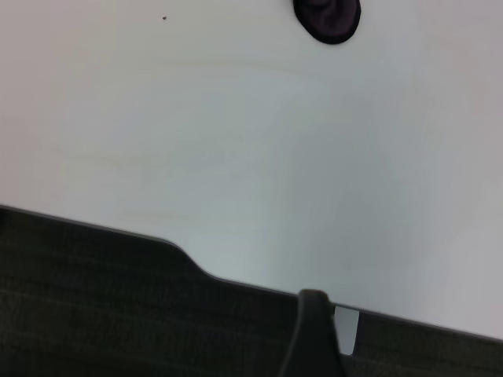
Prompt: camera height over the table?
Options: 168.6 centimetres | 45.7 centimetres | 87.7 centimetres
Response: 45.7 centimetres

